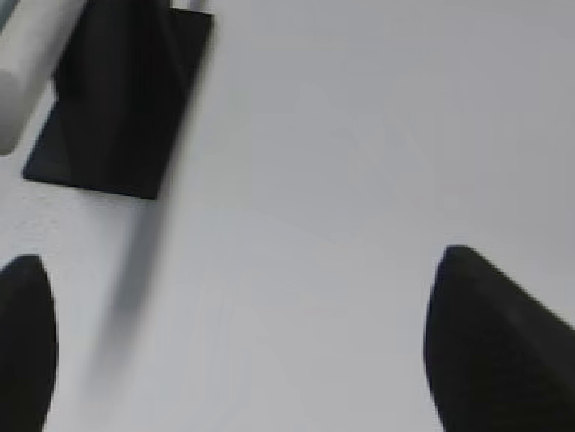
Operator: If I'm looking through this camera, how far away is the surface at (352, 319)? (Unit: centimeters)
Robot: 38.6 centimeters
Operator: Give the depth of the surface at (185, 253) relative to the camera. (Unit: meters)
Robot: 0.397 meters
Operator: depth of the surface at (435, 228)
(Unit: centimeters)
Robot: 42.1 centimeters
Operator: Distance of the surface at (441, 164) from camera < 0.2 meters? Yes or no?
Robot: no
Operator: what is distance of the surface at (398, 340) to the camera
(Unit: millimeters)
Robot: 382 millimeters
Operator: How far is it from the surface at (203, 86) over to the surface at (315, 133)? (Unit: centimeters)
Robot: 7.8 centimeters
